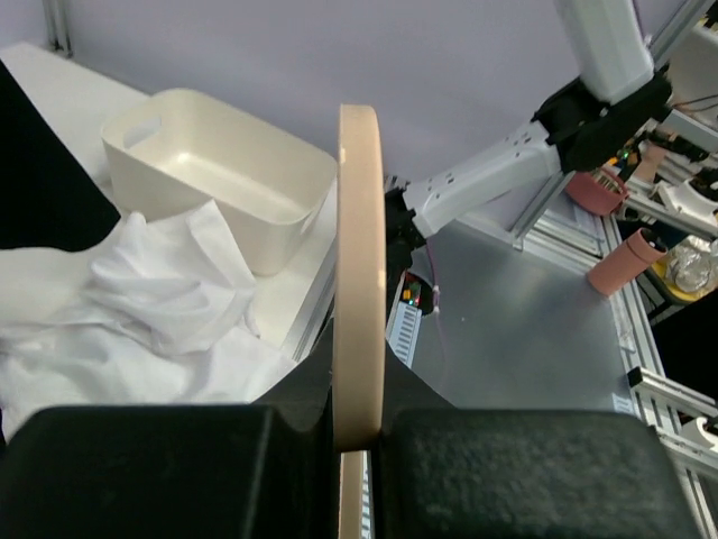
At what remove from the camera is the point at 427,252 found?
788mm

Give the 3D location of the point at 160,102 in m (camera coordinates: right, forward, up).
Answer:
(-0.300, 0.652, 0.257)

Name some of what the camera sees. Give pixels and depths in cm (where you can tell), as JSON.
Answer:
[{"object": "t-shirt", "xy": [136, 304], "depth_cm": 46.5}, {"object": "hanger", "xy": [359, 248]}]

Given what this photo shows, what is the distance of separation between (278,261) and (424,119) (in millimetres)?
417

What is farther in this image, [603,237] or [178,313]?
[603,237]

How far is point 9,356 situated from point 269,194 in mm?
432

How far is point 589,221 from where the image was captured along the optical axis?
107.7 cm

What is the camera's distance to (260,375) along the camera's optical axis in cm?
48.1

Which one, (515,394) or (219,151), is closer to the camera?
(515,394)

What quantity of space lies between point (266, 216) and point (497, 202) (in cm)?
47.0

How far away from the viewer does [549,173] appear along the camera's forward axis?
51.5cm

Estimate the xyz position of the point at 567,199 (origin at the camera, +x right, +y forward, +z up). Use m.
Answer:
(0.531, 1.118, 0.191)

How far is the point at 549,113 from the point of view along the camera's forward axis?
494 mm

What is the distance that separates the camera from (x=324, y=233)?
74.2 centimetres

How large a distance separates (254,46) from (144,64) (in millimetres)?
264

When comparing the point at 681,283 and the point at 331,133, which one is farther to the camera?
the point at 681,283

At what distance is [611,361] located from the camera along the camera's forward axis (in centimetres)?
74.9

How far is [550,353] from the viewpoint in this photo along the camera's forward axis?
28.12 inches
